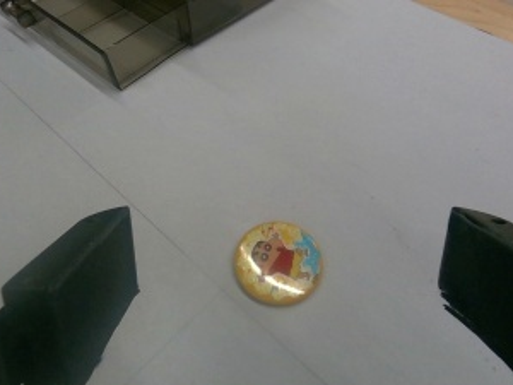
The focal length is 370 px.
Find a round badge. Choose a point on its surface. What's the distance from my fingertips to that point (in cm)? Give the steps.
Where the fingertips would meet: at (283, 226), depth: about 11.2 cm
Round badge: at (277, 260), depth: about 18.3 cm
Ahead = object depth - fingertip depth = 18.3 - 11.2 = 7.1 cm
Right of the fingertips: about 0.3 cm
Down from the fingertips: about 2.1 cm
Straight-line distance = sqrt(ahead^2 + right^2 + down^2) = sqrt(7.1^2 + 0.3^2 + 2.1^2) = 7.4 cm
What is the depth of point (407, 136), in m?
0.238
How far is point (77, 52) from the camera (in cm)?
26.4
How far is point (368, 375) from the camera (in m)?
0.163
